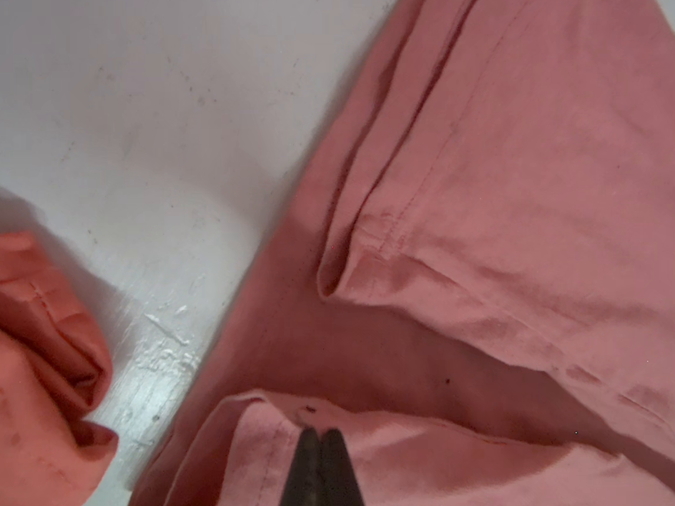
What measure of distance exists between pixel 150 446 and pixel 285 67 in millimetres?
130

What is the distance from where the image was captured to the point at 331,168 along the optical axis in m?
0.131

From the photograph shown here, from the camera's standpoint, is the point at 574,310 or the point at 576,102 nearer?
the point at 576,102

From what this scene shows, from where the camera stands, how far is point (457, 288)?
15.5 cm

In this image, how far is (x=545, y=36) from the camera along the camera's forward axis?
0.140 m

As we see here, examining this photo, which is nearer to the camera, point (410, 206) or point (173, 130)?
point (173, 130)

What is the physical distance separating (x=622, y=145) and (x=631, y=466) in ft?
0.484

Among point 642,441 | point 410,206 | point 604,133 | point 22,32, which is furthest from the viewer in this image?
point 642,441

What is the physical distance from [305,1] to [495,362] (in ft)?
0.507

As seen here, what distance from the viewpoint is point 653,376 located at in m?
0.212

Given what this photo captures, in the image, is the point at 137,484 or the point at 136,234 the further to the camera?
the point at 137,484

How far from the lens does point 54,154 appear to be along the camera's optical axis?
105 mm

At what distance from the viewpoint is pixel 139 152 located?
4.41 inches

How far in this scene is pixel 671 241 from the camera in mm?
192

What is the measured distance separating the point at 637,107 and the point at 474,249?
0.091 m

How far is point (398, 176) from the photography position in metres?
0.135

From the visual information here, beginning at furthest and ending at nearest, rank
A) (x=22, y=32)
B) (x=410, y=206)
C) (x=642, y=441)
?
(x=642, y=441) > (x=410, y=206) > (x=22, y=32)

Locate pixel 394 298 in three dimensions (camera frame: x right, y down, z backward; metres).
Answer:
(0.020, 0.015, -0.147)

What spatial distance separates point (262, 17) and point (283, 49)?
0.40 inches

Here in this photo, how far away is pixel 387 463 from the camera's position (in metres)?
0.153

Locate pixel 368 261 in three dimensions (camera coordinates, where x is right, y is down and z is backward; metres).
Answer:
(0.010, 0.002, -0.139)

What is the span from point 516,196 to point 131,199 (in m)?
0.137

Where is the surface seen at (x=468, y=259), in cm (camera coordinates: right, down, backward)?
(4.9, 0.2, -15.4)
